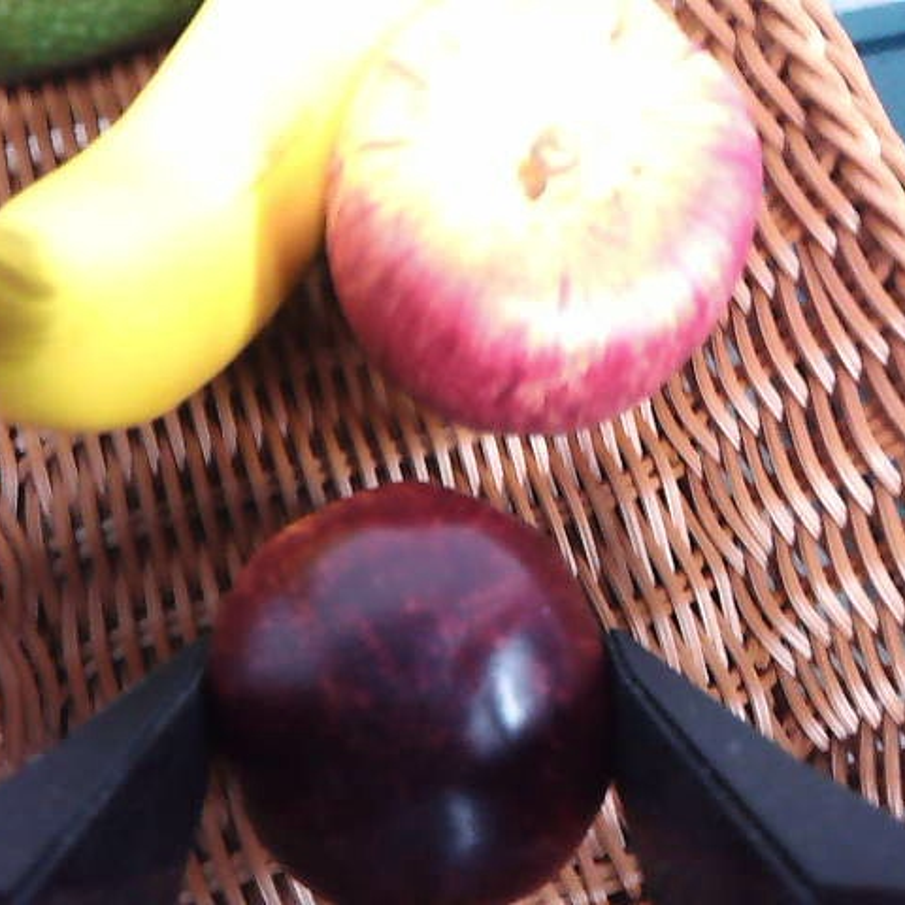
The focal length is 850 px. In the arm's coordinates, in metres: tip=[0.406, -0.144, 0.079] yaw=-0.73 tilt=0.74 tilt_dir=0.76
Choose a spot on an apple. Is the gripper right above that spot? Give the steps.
Apple: at (543, 198)
Spot straight below the gripper: (421, 659)
Error right in the image ~ 0.016 m
Error up in the image ~ 0.061 m
Image right, in the arm's axes = (cos(yaw), sin(yaw)) = (cos(-0.73), sin(-0.73)) = (0.745, -0.667)
Image up, in the arm's axes = (-sin(yaw), cos(yaw)) = (0.667, 0.745)
Move = error right * image right + error up * image up = 0.016 * (0.745, -0.667) + 0.061 * (0.667, 0.745) = (0.053, 0.035) m
Target = tip + move = (0.406, -0.144) + (0.053, 0.035) = (0.459, -0.109) m
Length of the move = sqrt(0.053**2 + 0.035**2) = 0.064 m
Lined up (within 0.02 m)? 0.064 >= 0.02, so no
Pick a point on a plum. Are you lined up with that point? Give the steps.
Plum: at (411, 694)
Spot straight below the gripper: (421, 659)
Error right in the image ~ -0.003 m
Error up in the image ~ -0.007 m
Image right, in the arm's axes = (cos(yaw), sin(yaw)) = (cos(-0.73), sin(-0.73)) = (0.745, -0.667)
Image up, in the arm's axes = (-sin(yaw), cos(yaw)) = (0.667, 0.745)
Move = error right * image right + error up * image up = -0.003 * (0.745, -0.667) + (-0.007) * (0.667, 0.745) = (-0.007, -0.003) m
Target = tip + move = (0.406, -0.144) + (-0.007, -0.003) = (0.399, -0.147) m
Length of the move = sqrt((-0.007)**2 + (-0.003)**2) = 0.008 m
Lined up (within 0.02 m)? 0.008 < 0.02, so yes
